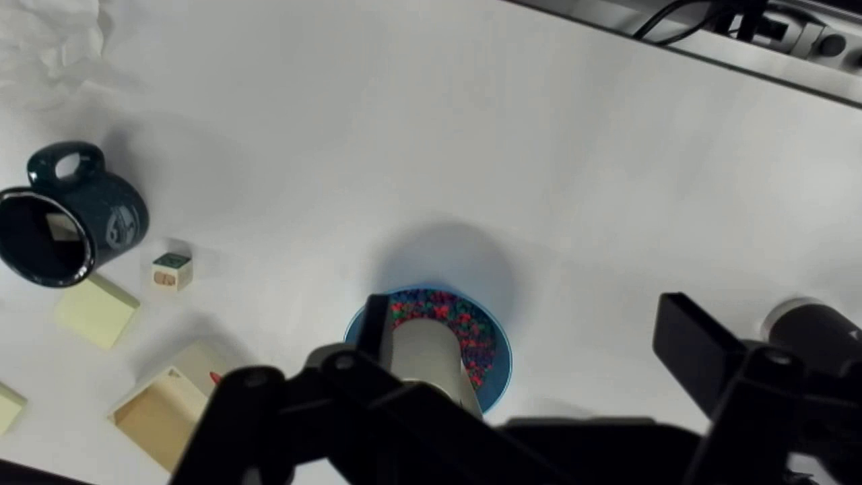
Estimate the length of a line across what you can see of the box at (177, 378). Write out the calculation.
Physical size ≈ 15.4 cm
Edges: (138, 446), (200, 341)
Size in the image = √((200 − 138)² + (446 − 341)²) = 122 px
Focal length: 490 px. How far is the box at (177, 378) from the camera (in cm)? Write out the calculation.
Distance from the camera = focal length × physical size ÷ size in the image = 490 × 15.4 ÷ 122 = 61.9 cm
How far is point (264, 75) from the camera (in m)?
0.474
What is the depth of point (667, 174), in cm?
47.3
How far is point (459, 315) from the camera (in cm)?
50.1
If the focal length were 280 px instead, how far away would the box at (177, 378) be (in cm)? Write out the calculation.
Distance from the camera = focal length × physical size ÷ size in the image = 280 × 15.4 ÷ 122 = 35.3 cm
